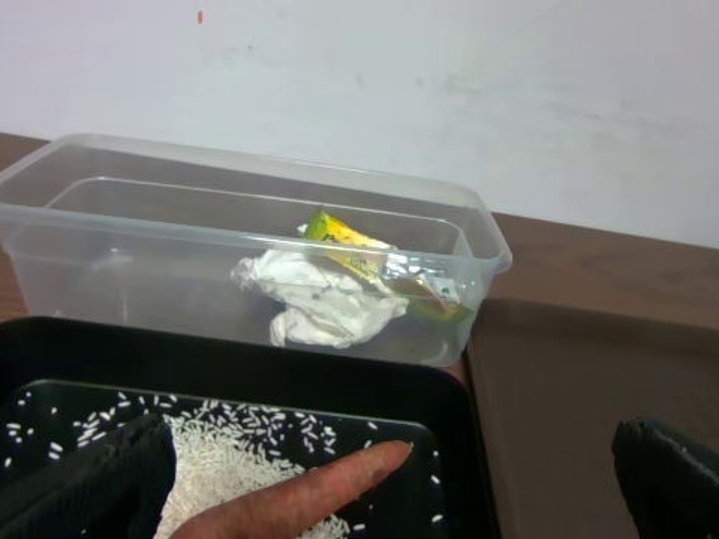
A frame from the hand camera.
Q: how far forward must the claw go to be level with the black tray at (69, 361)
Reply in plain English.
A: Along the gripper's pointing direction, the black tray at (69, 361) lies ahead of the fingertips by 16 cm.
Q: The black tray at (69, 361) left of the gripper? Return a boolean.
A: true
